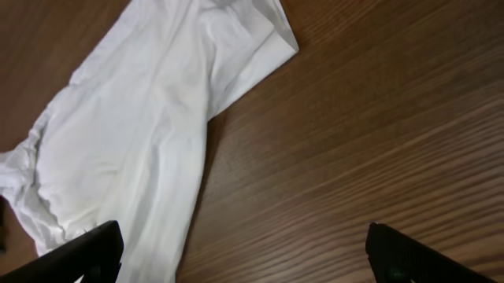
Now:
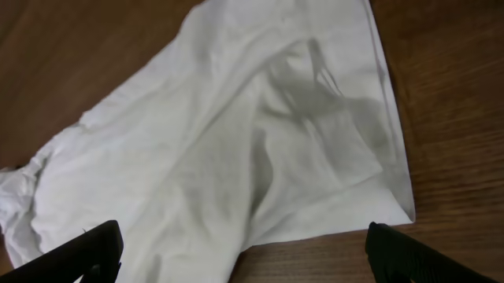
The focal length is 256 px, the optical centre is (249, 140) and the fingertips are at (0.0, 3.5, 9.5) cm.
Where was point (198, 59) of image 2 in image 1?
[156, 1]
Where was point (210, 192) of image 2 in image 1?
[180, 80]
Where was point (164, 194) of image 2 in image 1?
[150, 101]
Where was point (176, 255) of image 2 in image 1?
[168, 140]
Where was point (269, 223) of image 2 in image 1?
[223, 84]
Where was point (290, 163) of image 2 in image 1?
[223, 34]
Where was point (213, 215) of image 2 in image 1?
[186, 92]
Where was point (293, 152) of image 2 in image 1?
[223, 27]
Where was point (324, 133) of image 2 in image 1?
[237, 10]
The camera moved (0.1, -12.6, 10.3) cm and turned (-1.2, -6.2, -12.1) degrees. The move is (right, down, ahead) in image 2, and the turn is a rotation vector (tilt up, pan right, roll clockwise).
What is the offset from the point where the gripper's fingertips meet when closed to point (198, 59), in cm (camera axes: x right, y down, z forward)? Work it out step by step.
In image 1: (156, 1)
Lens distortion: small
Corrected for the turn = (156, 1) rotated by (1.2, 6.2, 12.1) degrees = (216, -16)
Disparity in y = -16 − 59 = -75 px
Pixels from centre = -16 − 140 = -156 px
Depth = (focal length × move down − pixels from centre × move ahead) ÷ disparity = (256 × (-12.6) − (-156) × 10.3) ÷ (-75) = (-3225.6 − (-1606.8)) ÷ (-75) = -1618.8 ÷ (-75) = 21.6 cm
Right of the camera = (x − centre x) × depth ÷ focal length = (198 − 249) × 21.6 ÷ 256 = -4.3 cm
Down from the camera = (y − centre y) × depth ÷ focal length = (59 − 140) × 21.6 ÷ 256 = -6.8 cm
Offset = (right, down, depth) − fingertips = (-4.3, -6.8, 21.6) − (0.0, 3.5, 9.5) = (-4.3, -10.3, 12.1) cm
If I closed now, would that point be between the fingertips? no
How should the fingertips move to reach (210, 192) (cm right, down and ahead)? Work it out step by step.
In image 1: (180, 80)
Lens distortion: small
Corrected for the turn = (180, 80) rotated by (1.2, 6.2, 12.1) degrees = (223, 66)
Disparity in y = 66 − 192 = -126 px
Pixels from centre = 66 − 140 = -74 px
Depth = (focal length × move down − pixels from centre × move ahead) ÷ disparity = (256 × (-12.6) − (-74) × 10.3) ÷ (-126) = (-3225.6 − (-762.2)) ÷ (-126) = -2463.4 ÷ (-126) = 19.6 cm
Right of the camera = (x − centre x) × depth ÷ focal length = (210 − 249) × 19.6 ÷ 256 = -3.0 cm
Down from the camera = (y − centre y) × depth ÷ focal length = (192 − 140) × 19.6 ÷ 256 = 4.0 cm
Offset = (right, down, depth) − fingertips = (-3.0, 4.0, 19.6) − (0.0, 3.5, 9.5) = (-3.0, 0.5, 10.1) cm
If I closed now, would that point be between the fingertips? no
